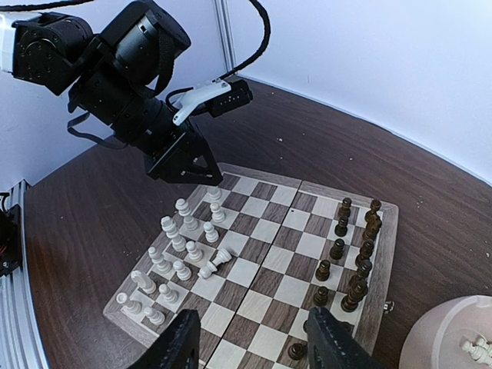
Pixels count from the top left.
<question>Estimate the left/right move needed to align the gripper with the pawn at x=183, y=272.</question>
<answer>Close to 7.6 cm to the left.</answer>
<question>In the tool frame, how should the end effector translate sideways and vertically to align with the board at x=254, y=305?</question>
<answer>Go 0.2 cm to the right and 12.9 cm down.</answer>
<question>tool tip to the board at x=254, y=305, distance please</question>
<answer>I estimate 17.2 cm.</answer>
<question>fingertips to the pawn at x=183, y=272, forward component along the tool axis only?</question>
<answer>14.7 cm more.</answer>
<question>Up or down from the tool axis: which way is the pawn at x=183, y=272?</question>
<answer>In the gripper frame, the vertical direction toward the pawn at x=183, y=272 is down.</answer>
